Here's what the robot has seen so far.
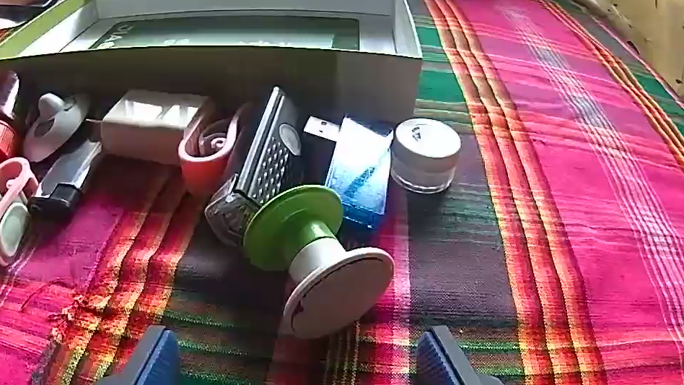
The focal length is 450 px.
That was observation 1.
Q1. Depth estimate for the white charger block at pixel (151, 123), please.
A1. 6.8 in

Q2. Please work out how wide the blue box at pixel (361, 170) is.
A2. 0.9 in

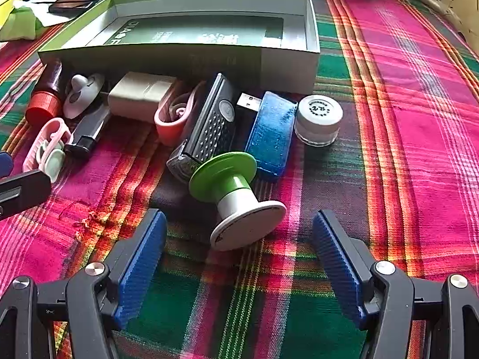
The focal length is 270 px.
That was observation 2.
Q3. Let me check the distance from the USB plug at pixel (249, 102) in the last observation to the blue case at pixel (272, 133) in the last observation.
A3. 1.0 in

